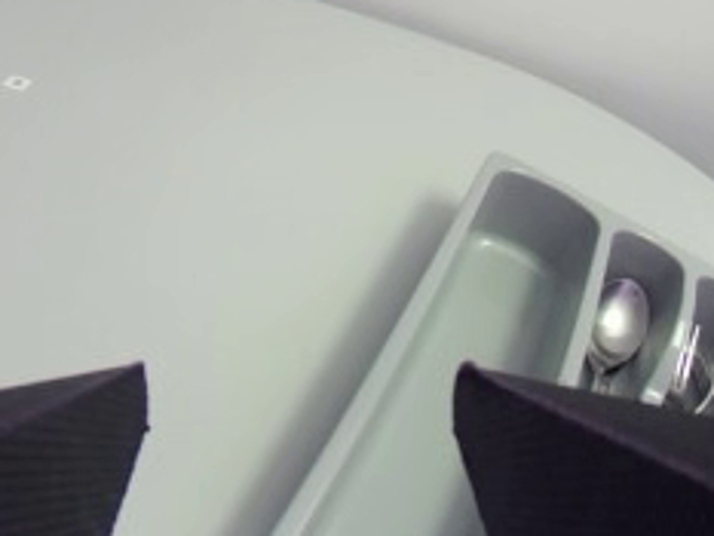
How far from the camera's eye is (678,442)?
0.066 metres

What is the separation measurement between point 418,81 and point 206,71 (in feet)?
0.607

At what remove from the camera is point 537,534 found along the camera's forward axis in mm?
85

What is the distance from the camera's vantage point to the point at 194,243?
0.395 m

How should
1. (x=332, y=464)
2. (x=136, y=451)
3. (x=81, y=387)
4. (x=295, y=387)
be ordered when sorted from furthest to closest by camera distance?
(x=295, y=387) > (x=332, y=464) > (x=136, y=451) > (x=81, y=387)

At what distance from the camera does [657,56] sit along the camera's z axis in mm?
644

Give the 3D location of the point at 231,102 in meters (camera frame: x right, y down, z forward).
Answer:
(-0.092, -0.121, 0.494)

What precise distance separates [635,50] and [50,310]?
23.30 inches

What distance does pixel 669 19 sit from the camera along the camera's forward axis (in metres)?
0.614

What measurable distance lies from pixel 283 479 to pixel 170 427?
0.191 feet

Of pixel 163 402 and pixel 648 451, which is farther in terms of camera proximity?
pixel 163 402

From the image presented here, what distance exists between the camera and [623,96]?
682mm

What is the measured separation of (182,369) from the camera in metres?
0.337

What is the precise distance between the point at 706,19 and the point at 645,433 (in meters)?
0.677

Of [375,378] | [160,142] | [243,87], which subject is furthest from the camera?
[243,87]

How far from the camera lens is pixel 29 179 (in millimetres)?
390

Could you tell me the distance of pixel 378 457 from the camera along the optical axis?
0.332 metres

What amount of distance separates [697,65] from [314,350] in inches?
20.82

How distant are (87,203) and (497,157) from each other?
255mm

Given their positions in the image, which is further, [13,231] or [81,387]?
[13,231]

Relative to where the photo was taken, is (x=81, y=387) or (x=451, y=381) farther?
(x=451, y=381)

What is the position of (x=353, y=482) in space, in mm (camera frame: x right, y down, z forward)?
(-1, 102, 319)

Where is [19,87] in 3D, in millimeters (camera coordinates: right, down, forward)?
(-241, -126, 445)
